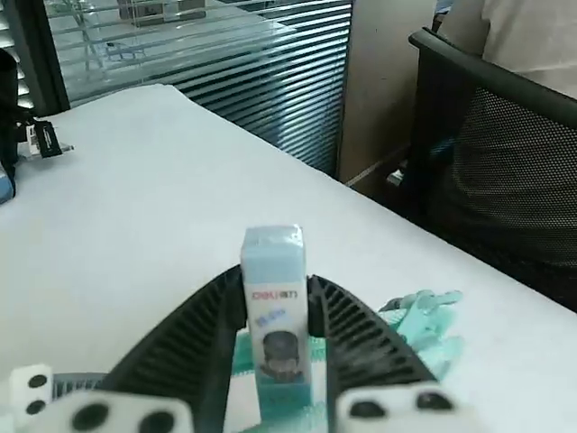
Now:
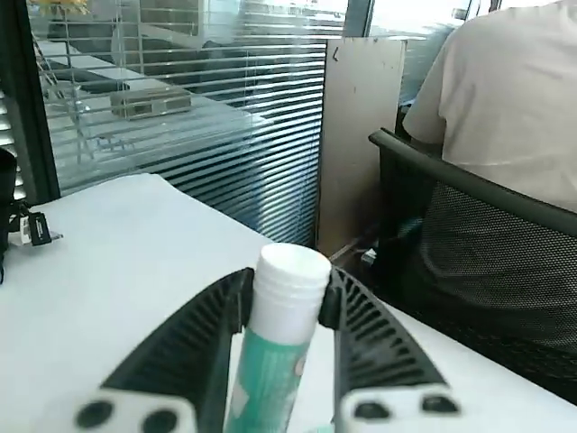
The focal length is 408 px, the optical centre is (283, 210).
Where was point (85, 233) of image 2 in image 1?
[96, 146]
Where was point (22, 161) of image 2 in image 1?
[25, 66]
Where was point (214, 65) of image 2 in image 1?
out of view
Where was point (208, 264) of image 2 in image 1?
[226, 182]
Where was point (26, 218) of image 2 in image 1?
[32, 127]
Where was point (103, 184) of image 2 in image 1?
[113, 94]
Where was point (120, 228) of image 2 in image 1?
[133, 142]
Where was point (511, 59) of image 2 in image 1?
out of view
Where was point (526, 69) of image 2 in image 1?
out of view
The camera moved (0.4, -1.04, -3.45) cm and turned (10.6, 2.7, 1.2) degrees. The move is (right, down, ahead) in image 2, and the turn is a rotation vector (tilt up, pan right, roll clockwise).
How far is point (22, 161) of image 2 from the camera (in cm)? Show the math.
In image 1: (25, 66)
Lens distortion: small
With the camera's turn undone = (25, 66) rotated by (-10.6, -2.7, -1.2) degrees = (8, 149)
Disparity in x = 8 - 22 = -14 px
Pixels from centre = 8 - 283 = -275 px
Depth = (focal length · move right - pixels from centre · move ahead) / disparity = (408 · 0.4 - (-275) · (-3.45)) / (-14) = (163.2 - 948.75) / (-14) = -785.55 / (-14) = 56.1 cm
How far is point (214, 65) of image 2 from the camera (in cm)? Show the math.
In image 1: out of view, so can't triangulate
Estimated depth ≈ 78.1 cm
